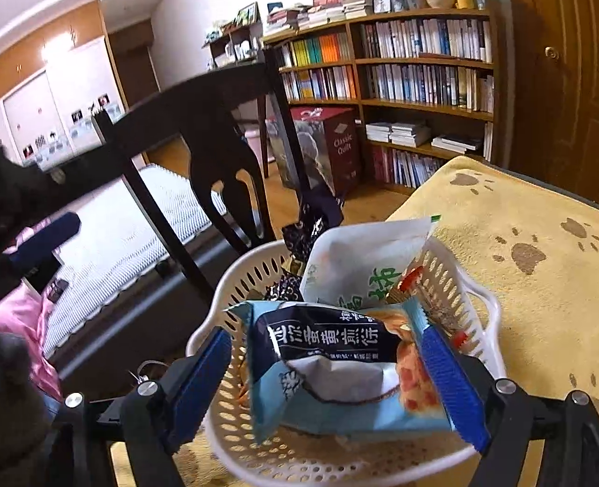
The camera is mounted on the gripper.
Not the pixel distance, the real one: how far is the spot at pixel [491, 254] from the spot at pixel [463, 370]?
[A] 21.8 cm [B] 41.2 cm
A
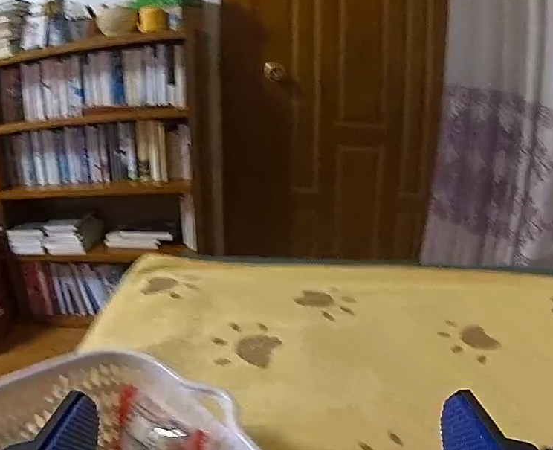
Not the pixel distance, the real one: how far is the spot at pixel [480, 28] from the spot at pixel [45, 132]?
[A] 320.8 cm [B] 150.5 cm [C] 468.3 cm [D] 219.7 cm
B
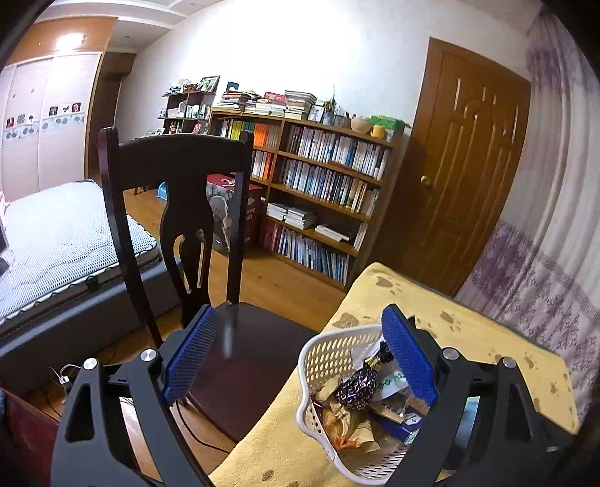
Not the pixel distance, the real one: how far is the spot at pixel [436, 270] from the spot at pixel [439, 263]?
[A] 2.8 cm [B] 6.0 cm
B
